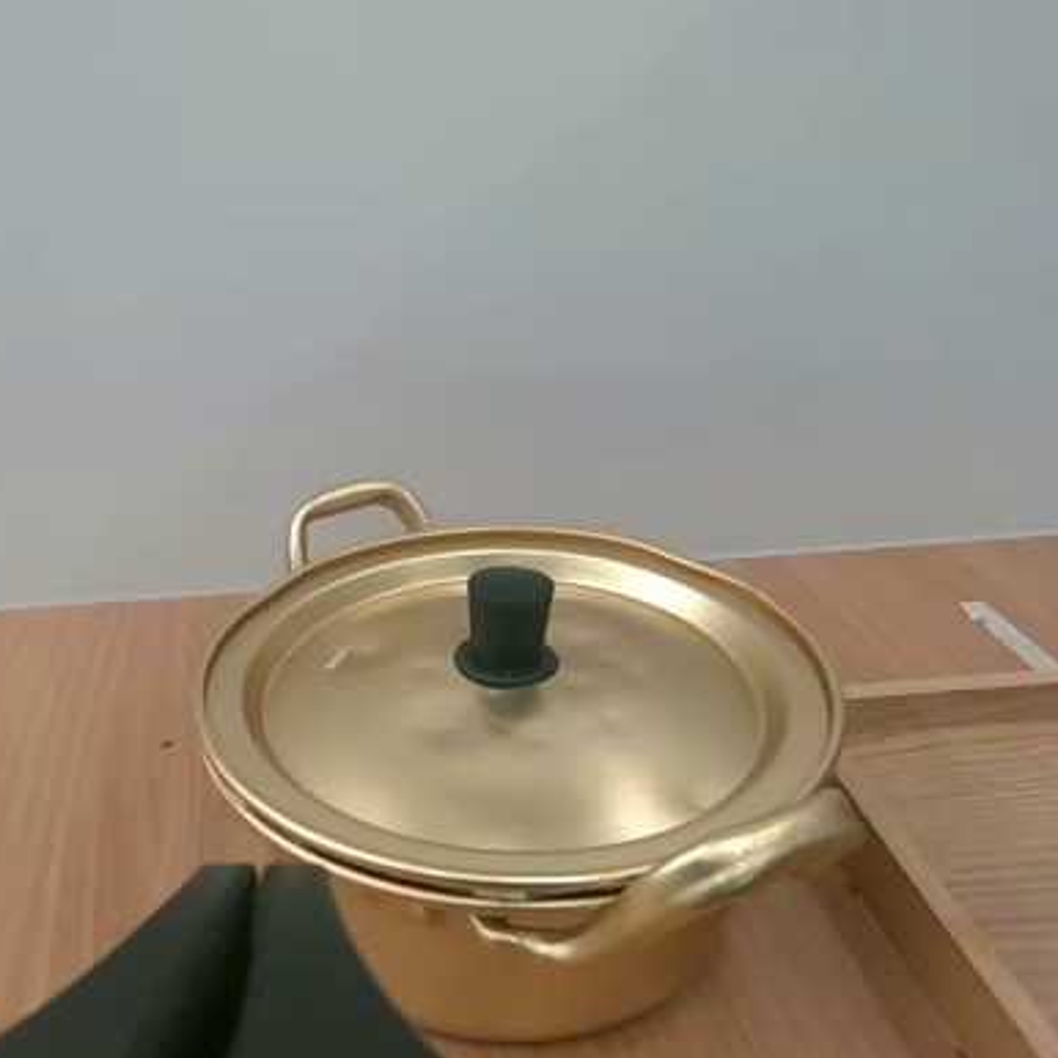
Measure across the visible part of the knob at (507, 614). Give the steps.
Real size: about 3.2 cm
Endpoints: (507, 567), (507, 691)
Apparent size = 691 - 567 = 124 px
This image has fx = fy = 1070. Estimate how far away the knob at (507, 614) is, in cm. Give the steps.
Distance = focal length * real size / apparent size = 1070 * 3.2 / 124 = 27.6 cm
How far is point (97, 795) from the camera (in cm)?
37.0
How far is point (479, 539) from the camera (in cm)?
35.7
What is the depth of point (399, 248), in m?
0.423
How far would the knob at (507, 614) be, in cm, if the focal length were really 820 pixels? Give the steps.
Distance = focal length * real size / apparent size = 820 * 3.2 / 124 = 21.2 cm
